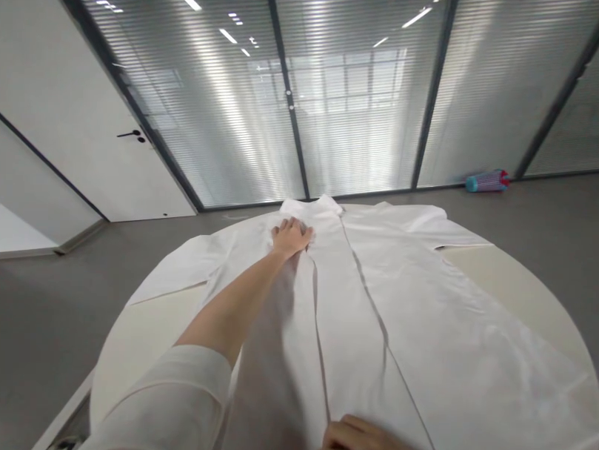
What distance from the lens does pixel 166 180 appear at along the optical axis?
2171 mm

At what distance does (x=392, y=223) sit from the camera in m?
0.600

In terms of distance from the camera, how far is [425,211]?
61.5 cm

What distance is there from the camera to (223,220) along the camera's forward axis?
7.329 ft

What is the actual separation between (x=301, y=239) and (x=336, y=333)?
0.910 feet

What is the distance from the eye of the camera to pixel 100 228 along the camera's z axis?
2.556 m

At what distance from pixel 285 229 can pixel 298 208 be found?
0.169m

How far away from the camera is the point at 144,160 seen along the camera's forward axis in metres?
2.056

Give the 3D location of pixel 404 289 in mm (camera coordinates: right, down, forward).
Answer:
(195, 158, 418)

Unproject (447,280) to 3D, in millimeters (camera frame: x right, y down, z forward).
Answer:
(280, 137, 422)

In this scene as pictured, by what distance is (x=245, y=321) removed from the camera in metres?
0.314

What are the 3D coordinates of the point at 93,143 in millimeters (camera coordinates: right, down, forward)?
(-1587, -837, 1956)

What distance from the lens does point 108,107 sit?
5.697 ft

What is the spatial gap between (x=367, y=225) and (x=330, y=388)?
44.3cm

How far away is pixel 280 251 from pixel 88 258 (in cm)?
249.5

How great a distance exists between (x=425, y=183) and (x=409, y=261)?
6.913 ft

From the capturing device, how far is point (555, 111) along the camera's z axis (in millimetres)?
2044
